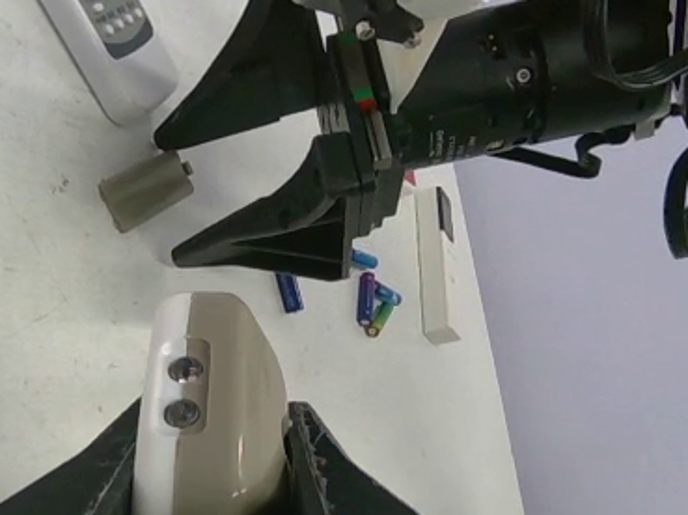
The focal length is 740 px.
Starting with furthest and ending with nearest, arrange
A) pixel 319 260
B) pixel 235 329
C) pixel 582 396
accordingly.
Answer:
pixel 582 396, pixel 319 260, pixel 235 329

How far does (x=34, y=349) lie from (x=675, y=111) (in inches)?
10.33

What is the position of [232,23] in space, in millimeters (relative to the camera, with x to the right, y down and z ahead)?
(-71, -145, 466)

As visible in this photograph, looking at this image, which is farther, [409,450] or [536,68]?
[409,450]

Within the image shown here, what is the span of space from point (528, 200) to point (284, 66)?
1.973ft

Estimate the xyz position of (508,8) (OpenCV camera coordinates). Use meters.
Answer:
(0.060, -0.093, 0.294)

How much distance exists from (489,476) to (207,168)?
464 mm

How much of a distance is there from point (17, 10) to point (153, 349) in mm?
242

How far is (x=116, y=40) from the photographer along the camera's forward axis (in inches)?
12.76

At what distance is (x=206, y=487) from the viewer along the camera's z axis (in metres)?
0.092

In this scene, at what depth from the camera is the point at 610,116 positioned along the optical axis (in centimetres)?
30.0

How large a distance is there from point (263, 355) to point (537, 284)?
0.771 m

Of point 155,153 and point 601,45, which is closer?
point 601,45

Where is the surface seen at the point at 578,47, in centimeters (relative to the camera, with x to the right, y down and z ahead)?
(8.4, -7.5, 28.6)

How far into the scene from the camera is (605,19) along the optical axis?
27.6cm

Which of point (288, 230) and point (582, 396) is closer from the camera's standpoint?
point (288, 230)

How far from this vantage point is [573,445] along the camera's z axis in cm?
81.0

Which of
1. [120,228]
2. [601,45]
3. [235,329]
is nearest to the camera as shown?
[235,329]

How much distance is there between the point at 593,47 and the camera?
0.912ft

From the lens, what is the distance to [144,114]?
1.163ft

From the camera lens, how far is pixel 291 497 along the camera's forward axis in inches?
4.02

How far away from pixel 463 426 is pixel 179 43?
0.437m

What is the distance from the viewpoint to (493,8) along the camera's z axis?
0.967 ft
